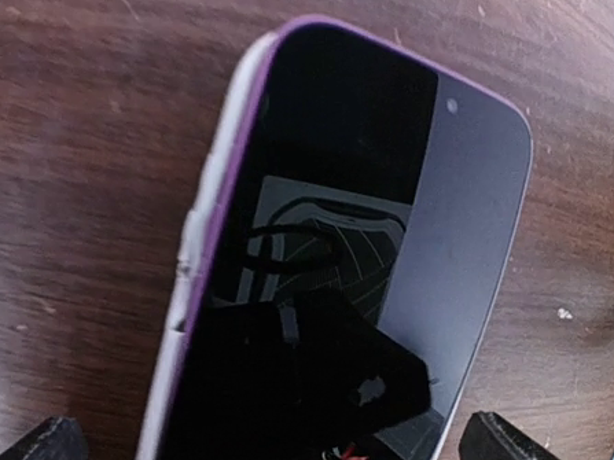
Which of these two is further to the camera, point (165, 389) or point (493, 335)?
point (493, 335)

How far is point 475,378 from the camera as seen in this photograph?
13.3cm

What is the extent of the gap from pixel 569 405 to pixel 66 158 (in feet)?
0.61

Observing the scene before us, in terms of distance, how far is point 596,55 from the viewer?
0.484 ft

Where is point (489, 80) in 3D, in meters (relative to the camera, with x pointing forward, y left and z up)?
(0.127, -0.055, 0.044)

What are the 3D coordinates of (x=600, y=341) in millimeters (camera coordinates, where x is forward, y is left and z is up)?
(157, -117, -45)

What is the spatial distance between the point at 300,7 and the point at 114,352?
0.09 m

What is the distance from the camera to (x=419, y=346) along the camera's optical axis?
0.10 metres

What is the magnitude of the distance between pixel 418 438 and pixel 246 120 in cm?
8.7

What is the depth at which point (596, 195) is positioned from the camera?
0.15 metres

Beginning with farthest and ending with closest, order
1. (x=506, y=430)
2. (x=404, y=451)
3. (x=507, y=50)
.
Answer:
(x=507, y=50) > (x=404, y=451) > (x=506, y=430)

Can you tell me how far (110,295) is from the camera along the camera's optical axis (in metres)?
0.10

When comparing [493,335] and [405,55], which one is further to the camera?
[493,335]

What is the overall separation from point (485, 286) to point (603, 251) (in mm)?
80

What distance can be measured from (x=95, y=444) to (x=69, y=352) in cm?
2.4

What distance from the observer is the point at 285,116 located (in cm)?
8.8

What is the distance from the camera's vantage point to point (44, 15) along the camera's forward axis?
0.08m

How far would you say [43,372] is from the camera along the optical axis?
0.295 feet

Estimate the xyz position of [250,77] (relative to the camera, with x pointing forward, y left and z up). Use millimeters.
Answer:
(89, 11, 30)

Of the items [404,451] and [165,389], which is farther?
[404,451]

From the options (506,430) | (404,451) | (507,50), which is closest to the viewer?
(506,430)

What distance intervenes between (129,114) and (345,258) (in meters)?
0.06

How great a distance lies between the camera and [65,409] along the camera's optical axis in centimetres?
9.2
